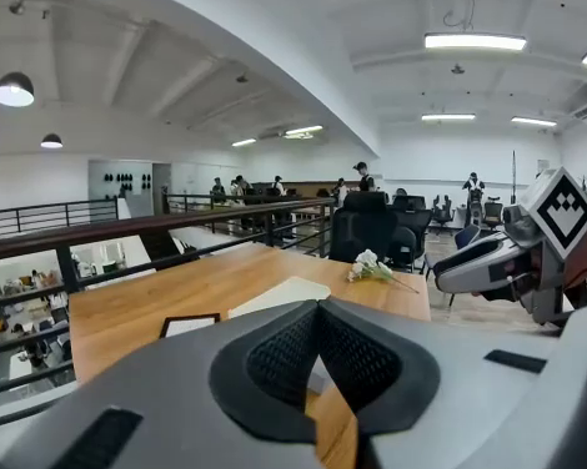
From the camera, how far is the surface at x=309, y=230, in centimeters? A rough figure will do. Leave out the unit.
335
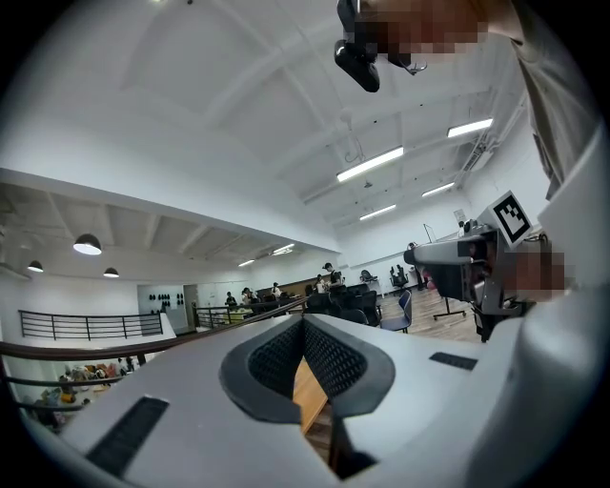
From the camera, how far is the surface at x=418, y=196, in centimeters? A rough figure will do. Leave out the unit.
442
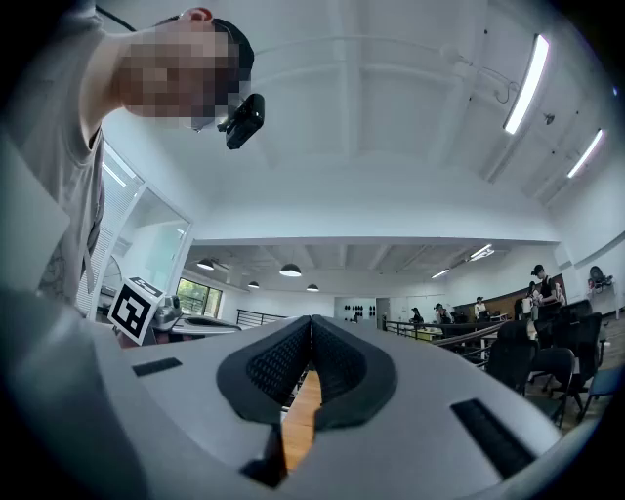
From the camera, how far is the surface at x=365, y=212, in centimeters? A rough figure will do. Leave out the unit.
176
